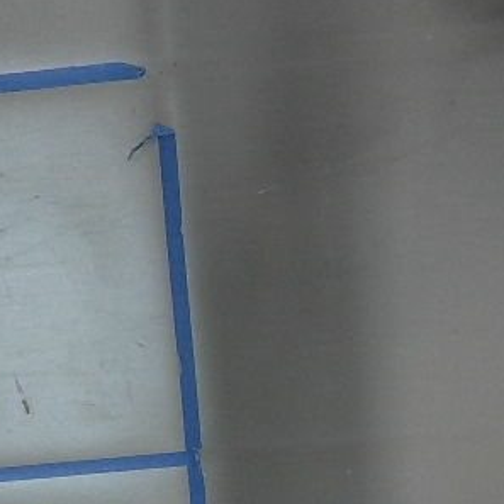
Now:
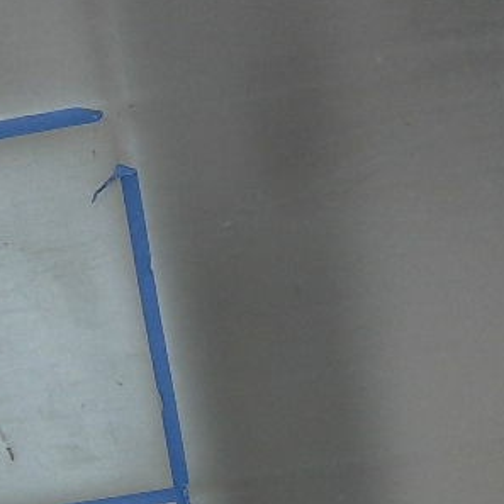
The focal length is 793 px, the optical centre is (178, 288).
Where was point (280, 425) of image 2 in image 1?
[297, 396]
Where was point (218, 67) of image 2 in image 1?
[265, 31]
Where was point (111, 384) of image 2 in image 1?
[131, 344]
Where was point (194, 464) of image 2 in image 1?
[208, 429]
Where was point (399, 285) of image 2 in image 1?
[427, 265]
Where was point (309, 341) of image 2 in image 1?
[333, 315]
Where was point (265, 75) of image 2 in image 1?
[313, 43]
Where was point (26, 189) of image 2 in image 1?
[62, 141]
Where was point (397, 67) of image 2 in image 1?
[446, 44]
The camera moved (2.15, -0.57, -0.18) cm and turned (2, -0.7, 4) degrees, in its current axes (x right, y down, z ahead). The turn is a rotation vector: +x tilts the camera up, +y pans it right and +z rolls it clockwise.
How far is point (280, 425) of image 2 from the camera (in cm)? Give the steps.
Match in image 1: (297, 396)
Lens distortion: small
Without the rotation = (297, 396) rotated by (-2, 0.7, -4) degrees = (316, 416)
Parallax in x = 316 - 280 = 36 px
Pixels from centre = 316 - 178 = 138 px
Depth = (focal length * move right - pixels from centre * move ahead) / parallax = (793 * 2.15 - 138 * (-0.18)) / 36 = (1704.95 - (-24.84)) / 36 = 1729.79 / 36 = 48.0 cm
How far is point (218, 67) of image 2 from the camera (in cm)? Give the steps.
Match in image 1: (265, 31)
Lens distortion: small
Without the rotation = (265, 31) rotated by (-2, 0.7, -4) degrees = (257, 55)
Parallax in x = 257 - 218 = 39 px
Pixels from centre = 257 - 178 = 79 px
Depth = (focal length * move right - pixels from centre * move ahead) / parallax = (793 * 2.15 - 79 * (-0.18)) / 39 = (1704.95 - (-14.22)) / 39 = 1719.17 / 39 = 44.1 cm
